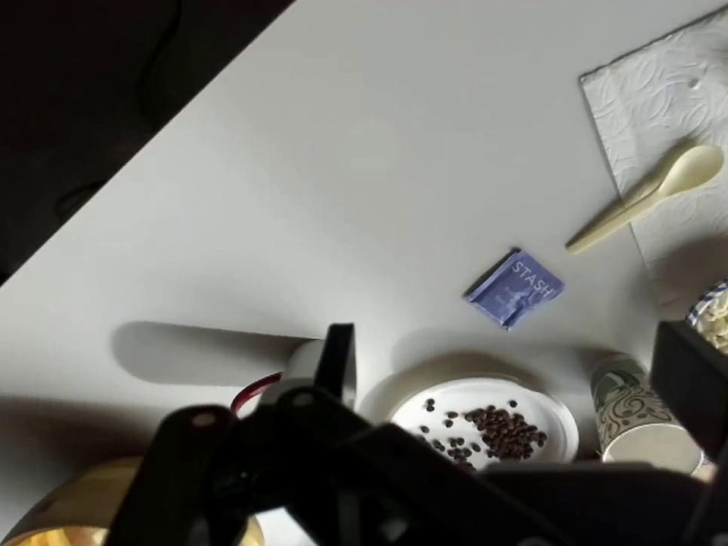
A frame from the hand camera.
| depth at the surface at (9, 436) | 743 mm |
| camera range gap the surface at (376, 359) over the surface at (290, 98) | 135 mm |
| depth reading for the surface at (159, 418) | 693 mm |
